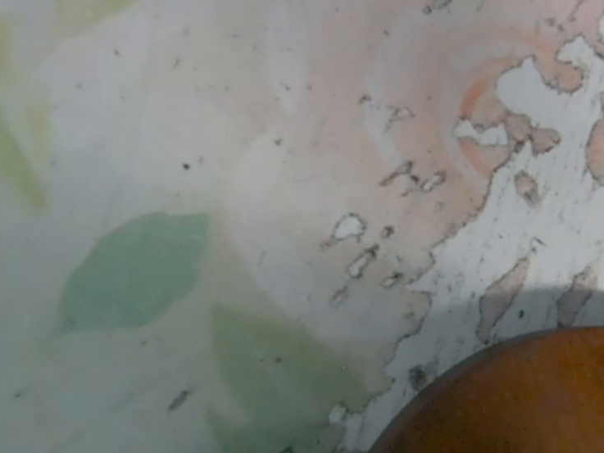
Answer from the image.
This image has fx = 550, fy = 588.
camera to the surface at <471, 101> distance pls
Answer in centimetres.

~10.6 centimetres.

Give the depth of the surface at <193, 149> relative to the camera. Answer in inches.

~4.2 inches.

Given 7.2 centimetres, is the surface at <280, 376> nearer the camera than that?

No.

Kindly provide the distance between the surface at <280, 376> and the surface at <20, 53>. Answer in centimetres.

~6.5 centimetres.

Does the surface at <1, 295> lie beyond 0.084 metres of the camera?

Yes.

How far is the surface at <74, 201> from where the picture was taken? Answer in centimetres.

~10.7 centimetres.

